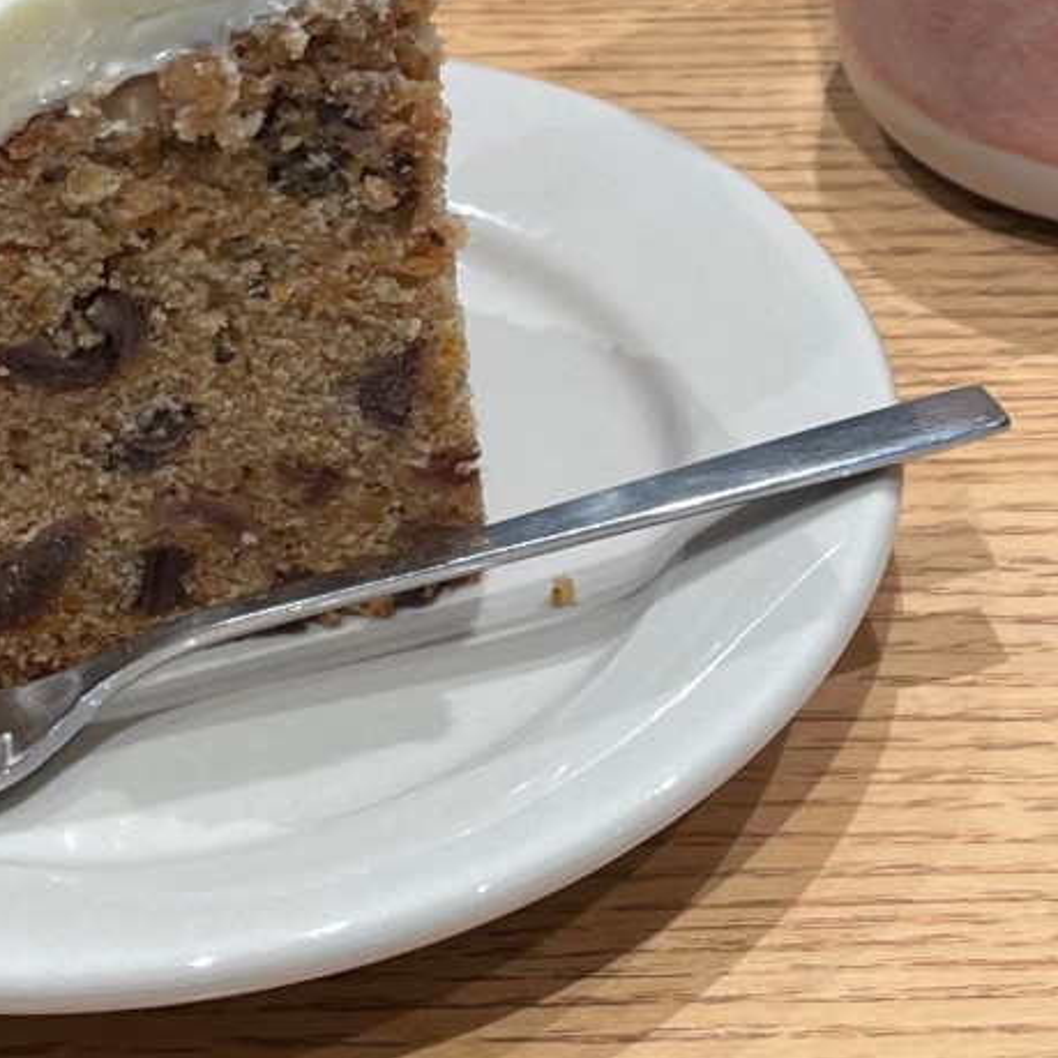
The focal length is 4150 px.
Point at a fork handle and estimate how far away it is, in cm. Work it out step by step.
Pixel: (600, 519)
Edges: (97, 690), (996, 406)
Size in pixels = √((996 − 97)² + (690 − 406)²) = 943 px
Real size ≈ 10.4 cm
Depth = focal length × real size / size in pixels = 4150 × 10.4 / 943 = 45.8 cm
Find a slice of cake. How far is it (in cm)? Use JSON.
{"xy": [157, 238], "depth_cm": 46.0}
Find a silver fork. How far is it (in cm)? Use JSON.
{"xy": [81, 692], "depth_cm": 44.8}
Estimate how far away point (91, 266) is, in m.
0.458
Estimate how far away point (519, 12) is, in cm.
58.4
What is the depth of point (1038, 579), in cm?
47.1
